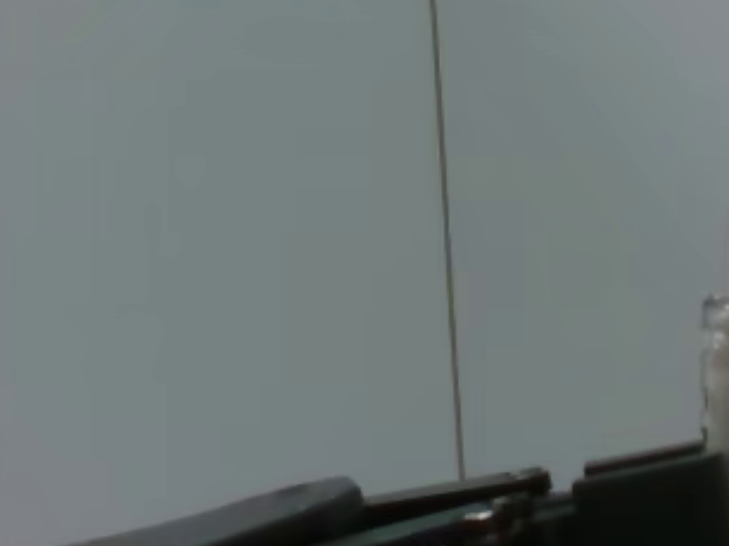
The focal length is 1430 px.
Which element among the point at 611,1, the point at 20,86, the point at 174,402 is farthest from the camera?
the point at 20,86

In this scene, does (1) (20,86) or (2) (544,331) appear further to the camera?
(1) (20,86)

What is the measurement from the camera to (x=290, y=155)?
628 mm

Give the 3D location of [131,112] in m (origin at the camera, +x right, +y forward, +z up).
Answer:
(-0.114, 0.705, 0.079)

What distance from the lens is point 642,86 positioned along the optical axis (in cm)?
51.0

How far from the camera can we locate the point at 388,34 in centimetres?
59.4

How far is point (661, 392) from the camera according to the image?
497 mm

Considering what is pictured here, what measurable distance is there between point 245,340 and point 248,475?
5.9cm

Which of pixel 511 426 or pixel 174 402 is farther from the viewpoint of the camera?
pixel 174 402

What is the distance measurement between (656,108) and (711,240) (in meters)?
0.053

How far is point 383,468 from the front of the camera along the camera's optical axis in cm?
58.1

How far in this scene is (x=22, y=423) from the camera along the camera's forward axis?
0.751 m

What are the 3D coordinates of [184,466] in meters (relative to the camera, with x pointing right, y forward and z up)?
(-0.082, 0.662, -0.088)

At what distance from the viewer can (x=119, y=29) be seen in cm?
71.7

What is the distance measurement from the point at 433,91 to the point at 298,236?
0.306ft

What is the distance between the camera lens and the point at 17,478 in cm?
75.0

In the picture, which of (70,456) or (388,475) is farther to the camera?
(70,456)

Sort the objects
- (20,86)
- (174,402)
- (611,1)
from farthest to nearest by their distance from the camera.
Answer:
(20,86) → (174,402) → (611,1)

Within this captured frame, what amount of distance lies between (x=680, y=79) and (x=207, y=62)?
253mm

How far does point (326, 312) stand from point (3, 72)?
28.3 centimetres

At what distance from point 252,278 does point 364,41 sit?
0.118 metres

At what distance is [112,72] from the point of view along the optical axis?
0.718 metres

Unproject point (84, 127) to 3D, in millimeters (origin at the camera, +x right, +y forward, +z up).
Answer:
(-142, 732, 74)
